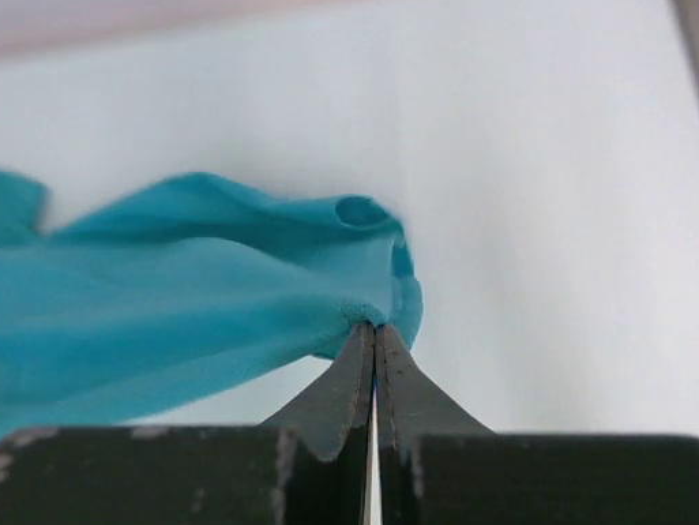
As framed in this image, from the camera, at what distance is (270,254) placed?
52.1 centimetres

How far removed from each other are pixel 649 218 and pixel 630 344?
0.126 m

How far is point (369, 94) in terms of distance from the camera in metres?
0.561

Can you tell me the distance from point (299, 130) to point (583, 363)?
1.193ft

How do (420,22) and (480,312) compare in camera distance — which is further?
(420,22)

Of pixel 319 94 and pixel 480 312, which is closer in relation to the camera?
pixel 480 312

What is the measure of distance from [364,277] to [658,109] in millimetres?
353

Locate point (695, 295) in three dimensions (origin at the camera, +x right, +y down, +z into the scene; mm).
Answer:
(331, 31, 487)

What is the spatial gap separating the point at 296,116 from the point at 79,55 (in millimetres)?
249

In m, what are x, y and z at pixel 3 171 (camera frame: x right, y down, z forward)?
(-0.359, -0.095, 0.571)

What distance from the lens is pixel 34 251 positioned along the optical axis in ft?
1.720

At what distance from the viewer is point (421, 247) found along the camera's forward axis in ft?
1.697

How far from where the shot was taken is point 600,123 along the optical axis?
534 millimetres

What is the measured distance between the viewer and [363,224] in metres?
0.523

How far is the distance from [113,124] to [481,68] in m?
0.394

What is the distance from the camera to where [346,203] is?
0.522 m

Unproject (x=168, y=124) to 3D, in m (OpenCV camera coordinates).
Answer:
(-0.190, -0.145, 0.571)

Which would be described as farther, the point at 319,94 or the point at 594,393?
the point at 319,94

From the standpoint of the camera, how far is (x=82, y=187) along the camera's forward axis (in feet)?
1.845

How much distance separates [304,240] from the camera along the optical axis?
524mm

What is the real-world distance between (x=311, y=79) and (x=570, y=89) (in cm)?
27.3
